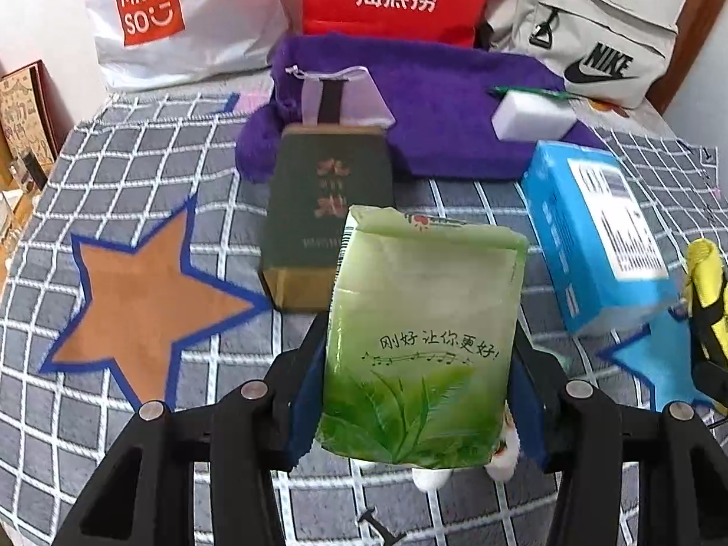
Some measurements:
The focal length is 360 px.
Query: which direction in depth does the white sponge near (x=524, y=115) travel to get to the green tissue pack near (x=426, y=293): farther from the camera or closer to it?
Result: Closer
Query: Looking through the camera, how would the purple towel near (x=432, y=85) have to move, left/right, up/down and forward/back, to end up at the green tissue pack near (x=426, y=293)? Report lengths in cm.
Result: 1.7 centimeters to the left, 18.9 centimeters down and 31.8 centimeters back
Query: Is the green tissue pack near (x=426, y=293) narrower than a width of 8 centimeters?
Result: Yes
